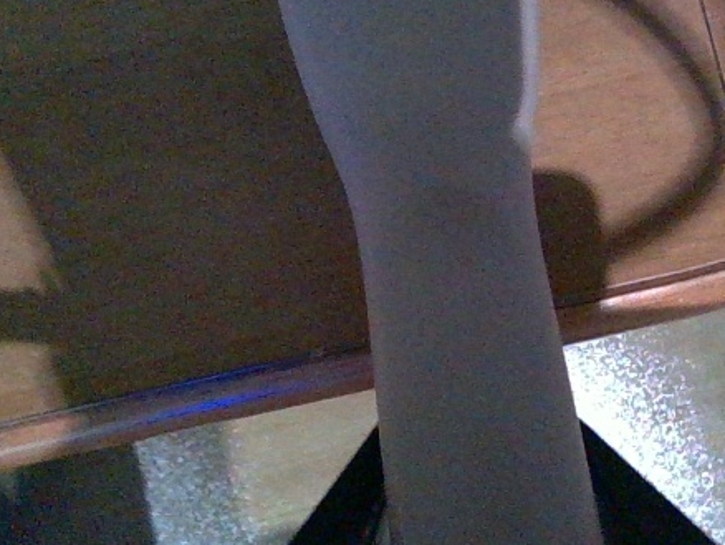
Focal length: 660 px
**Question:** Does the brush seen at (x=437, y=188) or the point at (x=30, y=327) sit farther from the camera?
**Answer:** The point at (x=30, y=327).

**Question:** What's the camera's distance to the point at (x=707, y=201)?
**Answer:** Approximately 13.1 centimetres.

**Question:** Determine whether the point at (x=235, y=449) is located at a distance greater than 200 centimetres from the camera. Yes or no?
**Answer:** No.

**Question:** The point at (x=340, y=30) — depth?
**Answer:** Approximately 9.2 centimetres.

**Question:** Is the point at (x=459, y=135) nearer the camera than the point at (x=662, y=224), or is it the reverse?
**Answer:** The point at (x=459, y=135).

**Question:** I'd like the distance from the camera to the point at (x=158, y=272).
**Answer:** Approximately 15.3 centimetres.

